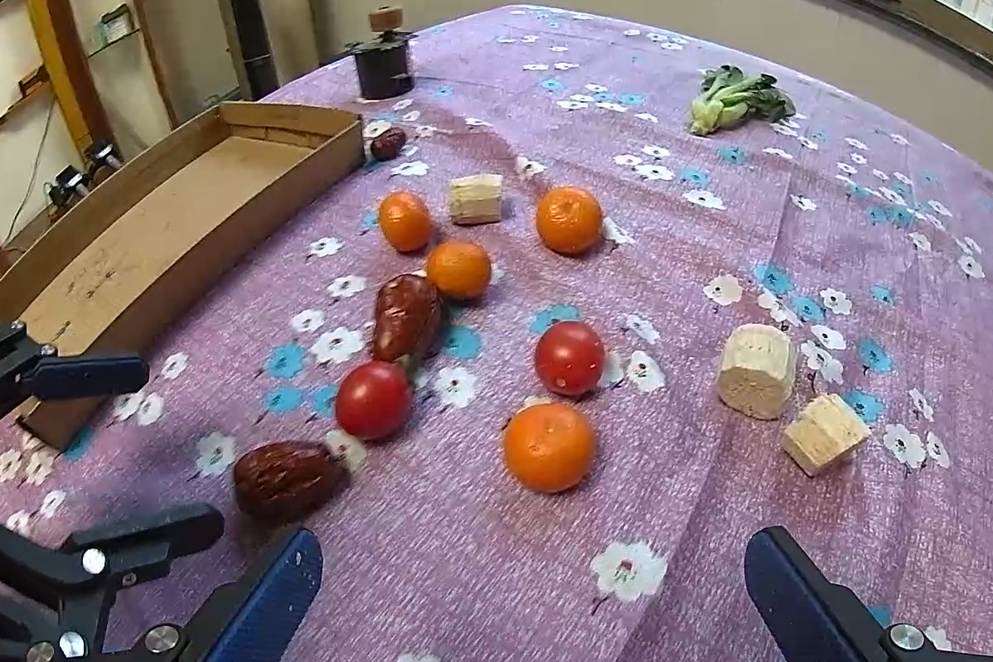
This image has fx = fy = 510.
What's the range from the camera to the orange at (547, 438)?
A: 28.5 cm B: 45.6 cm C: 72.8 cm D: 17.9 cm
D: 17.9 cm
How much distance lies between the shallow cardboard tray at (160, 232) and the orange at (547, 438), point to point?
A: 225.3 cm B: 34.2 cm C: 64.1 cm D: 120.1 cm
B: 34.2 cm
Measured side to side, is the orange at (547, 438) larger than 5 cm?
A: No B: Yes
A: No
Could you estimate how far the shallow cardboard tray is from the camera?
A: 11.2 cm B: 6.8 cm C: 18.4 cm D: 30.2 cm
D: 30.2 cm
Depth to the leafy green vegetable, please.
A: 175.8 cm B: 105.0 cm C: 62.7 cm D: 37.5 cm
D: 37.5 cm
